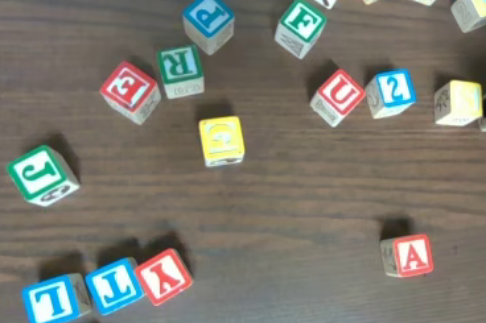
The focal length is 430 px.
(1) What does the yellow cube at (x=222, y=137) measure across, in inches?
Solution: It measures about 1.2 in.
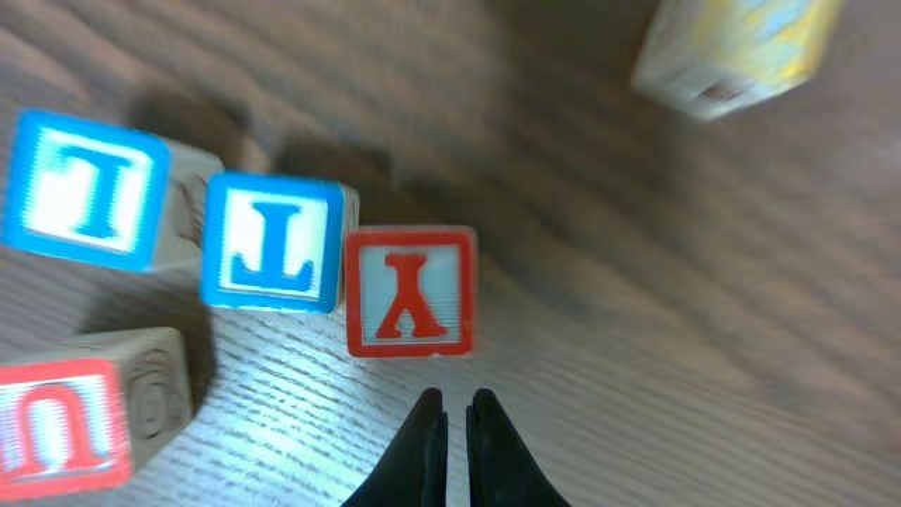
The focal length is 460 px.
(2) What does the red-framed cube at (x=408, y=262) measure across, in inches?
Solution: It measures about 1.2 in.
